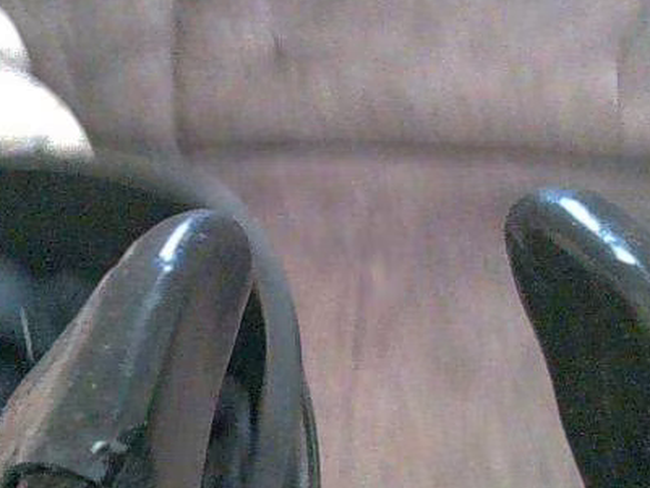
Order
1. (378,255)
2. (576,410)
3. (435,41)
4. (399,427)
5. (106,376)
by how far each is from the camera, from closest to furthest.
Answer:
(106,376) < (576,410) < (399,427) < (378,255) < (435,41)

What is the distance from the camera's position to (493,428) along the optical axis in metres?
0.53

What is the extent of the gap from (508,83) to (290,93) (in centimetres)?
26.8

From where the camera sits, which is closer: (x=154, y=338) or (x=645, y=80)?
(x=154, y=338)

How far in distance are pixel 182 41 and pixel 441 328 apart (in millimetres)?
549

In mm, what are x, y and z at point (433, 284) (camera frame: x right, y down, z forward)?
(101, 38, 611)

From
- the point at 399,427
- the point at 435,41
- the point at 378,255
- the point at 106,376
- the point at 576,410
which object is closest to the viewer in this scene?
the point at 106,376

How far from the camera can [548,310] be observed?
0.09m

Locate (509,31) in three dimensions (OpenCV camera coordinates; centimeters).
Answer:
(21.5, -24.7, 77.6)

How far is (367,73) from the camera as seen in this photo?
0.82 m

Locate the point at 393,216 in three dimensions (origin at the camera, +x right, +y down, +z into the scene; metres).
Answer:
(0.073, -0.030, 0.703)

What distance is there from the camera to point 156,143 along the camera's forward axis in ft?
3.05

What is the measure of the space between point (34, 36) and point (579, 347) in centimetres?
95.9

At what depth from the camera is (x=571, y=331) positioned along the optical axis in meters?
0.08

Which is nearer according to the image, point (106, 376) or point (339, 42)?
point (106, 376)

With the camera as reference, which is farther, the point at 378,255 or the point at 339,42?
the point at 339,42

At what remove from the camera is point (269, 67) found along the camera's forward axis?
847mm

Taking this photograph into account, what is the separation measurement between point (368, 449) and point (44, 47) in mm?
705

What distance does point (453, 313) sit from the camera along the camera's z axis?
0.59 meters

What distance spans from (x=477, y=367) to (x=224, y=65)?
530 mm

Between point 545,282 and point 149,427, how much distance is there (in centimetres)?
5.7

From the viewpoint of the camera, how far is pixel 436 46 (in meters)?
0.79

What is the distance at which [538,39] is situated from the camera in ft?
2.54
